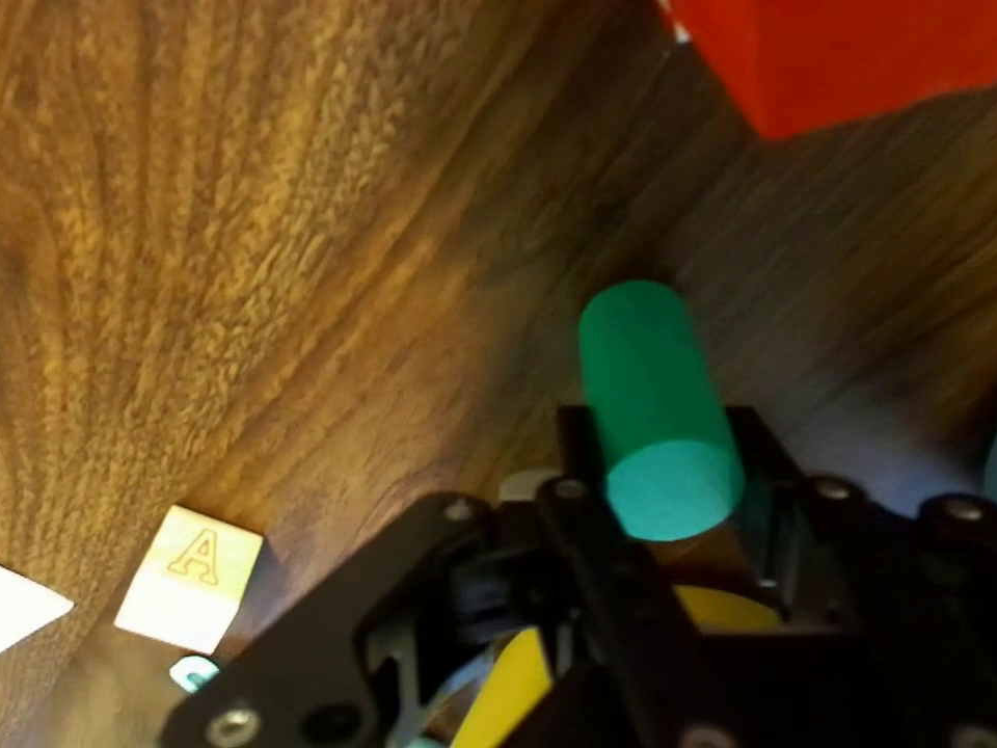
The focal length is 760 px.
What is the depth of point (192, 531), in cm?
24.0
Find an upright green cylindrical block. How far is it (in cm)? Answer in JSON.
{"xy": [642, 358], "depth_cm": 16.0}
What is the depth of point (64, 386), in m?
0.215
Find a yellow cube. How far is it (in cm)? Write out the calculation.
Pixel: (188, 581)
Endpoints: (166, 642), (212, 519)
Apparent span = √((212 − 166)² + (642 − 519)²) = 131 px
Physical span ≈ 3.9 cm
Distance = focal length × physical span / apparent span = 760 × 3.9 / 131 = 22.6 cm
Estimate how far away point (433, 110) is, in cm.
16.8
